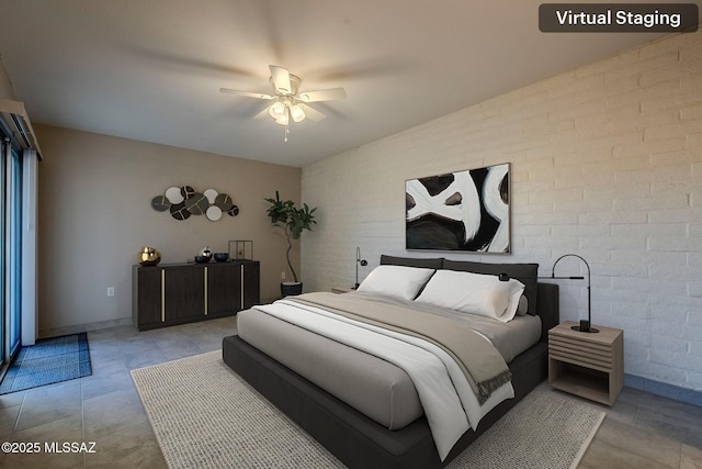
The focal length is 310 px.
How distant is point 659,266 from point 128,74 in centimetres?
462

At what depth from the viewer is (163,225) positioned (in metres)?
4.72

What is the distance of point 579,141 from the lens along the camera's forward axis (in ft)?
9.01

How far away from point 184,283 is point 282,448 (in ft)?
11.0

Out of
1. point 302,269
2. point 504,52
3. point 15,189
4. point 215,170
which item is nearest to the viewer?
point 504,52

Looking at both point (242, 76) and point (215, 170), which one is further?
point (215, 170)

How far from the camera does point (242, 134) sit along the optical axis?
14.1 ft

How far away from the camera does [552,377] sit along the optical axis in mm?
2486

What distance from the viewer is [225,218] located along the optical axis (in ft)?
17.5

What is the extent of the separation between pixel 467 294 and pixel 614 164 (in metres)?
1.61

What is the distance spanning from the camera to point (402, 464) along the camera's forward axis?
134cm

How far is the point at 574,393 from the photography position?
7.70ft

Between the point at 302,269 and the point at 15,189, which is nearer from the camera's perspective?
the point at 15,189

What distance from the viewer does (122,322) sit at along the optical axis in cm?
436

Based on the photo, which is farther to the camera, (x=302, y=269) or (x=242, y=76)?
(x=302, y=269)

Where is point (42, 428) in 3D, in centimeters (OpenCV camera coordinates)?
(-200, 126, 200)

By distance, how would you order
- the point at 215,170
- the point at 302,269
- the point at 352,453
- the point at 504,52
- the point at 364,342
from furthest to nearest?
1. the point at 302,269
2. the point at 215,170
3. the point at 504,52
4. the point at 364,342
5. the point at 352,453

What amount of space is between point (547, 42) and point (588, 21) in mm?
249

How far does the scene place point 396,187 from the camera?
172 inches

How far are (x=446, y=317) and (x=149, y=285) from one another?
3821 millimetres

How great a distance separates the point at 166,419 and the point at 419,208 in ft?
10.8

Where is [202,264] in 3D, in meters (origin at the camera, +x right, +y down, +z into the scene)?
(-2.23, 0.45, 4.64)

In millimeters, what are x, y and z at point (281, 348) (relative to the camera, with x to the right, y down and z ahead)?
(-511, 836, 2264)
